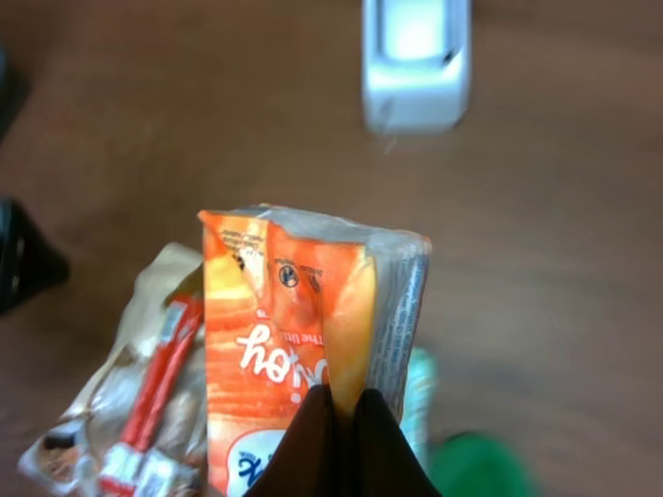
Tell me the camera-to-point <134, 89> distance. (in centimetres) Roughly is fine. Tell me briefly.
Maybe 54 cm.

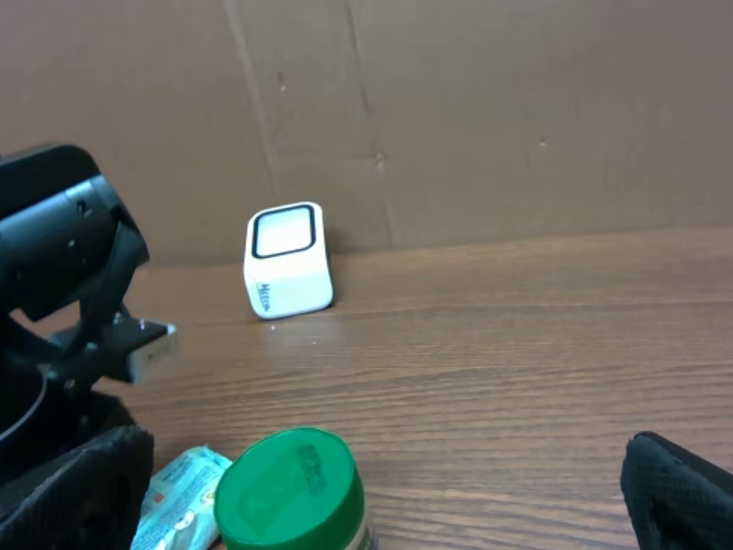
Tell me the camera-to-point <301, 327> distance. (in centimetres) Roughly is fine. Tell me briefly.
Maybe 52 cm.

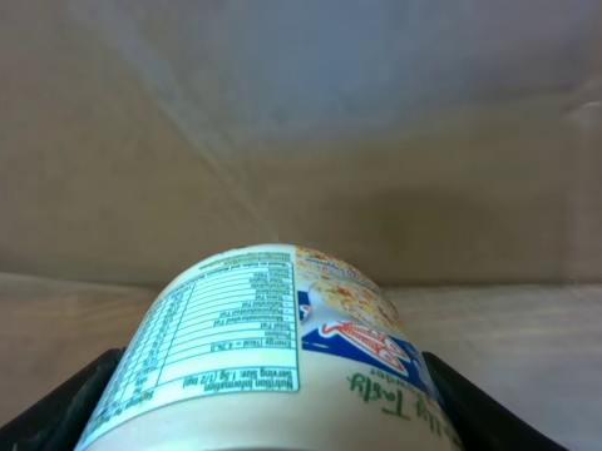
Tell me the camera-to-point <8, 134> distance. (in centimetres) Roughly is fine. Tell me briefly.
Maybe 21 cm.

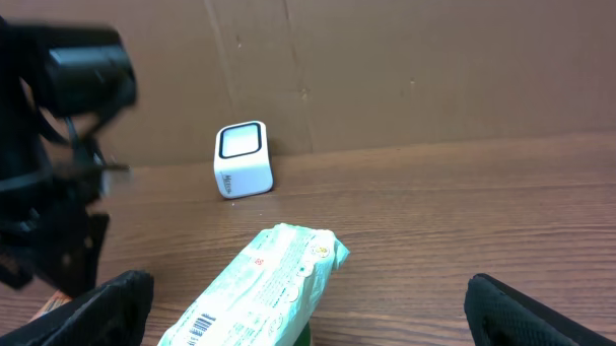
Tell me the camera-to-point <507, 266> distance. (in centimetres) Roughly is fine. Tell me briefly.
Maybe 32 cm.

